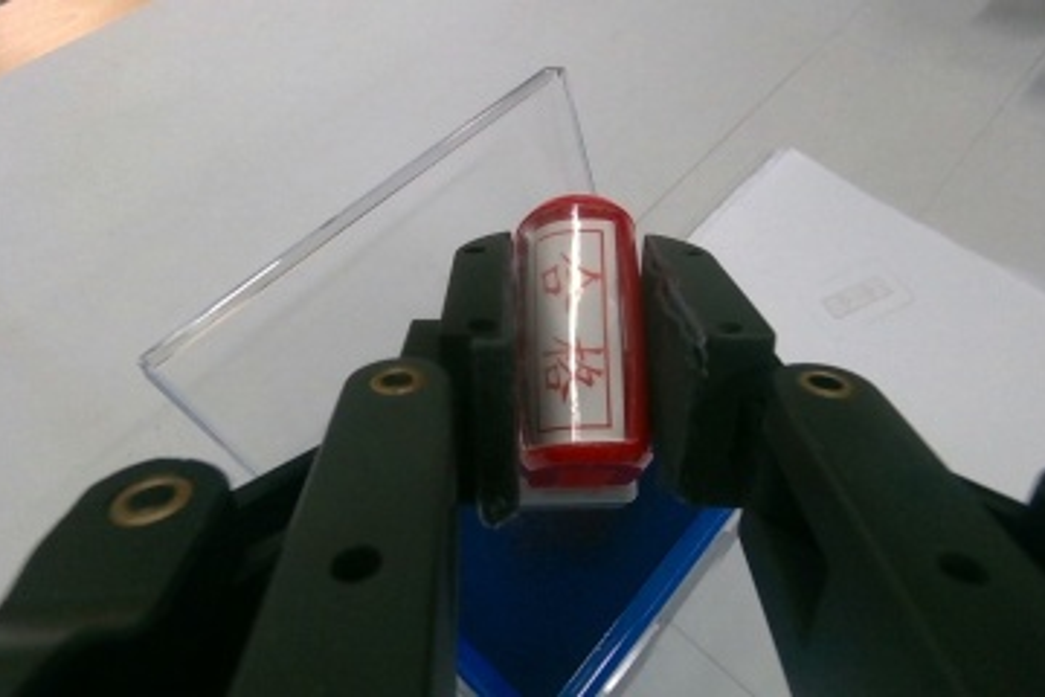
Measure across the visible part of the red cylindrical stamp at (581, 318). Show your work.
Real size ≈ 5.0 cm
Opposite edges: (578, 195), (586, 486)
Size in pixels = √((586 - 578)² + (486 - 195)²) = 291 px
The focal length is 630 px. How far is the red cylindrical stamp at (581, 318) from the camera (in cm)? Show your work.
Distance = focal length × real size / size in pixels = 630 × 5.0 / 291 = 10.8 cm
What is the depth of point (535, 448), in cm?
10.4
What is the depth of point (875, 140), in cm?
30.0
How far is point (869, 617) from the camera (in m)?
0.055
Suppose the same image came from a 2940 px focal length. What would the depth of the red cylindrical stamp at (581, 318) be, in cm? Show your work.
Distance = focal length × real size / size in pixels = 2940 × 5.0 / 291 = 50.5 cm
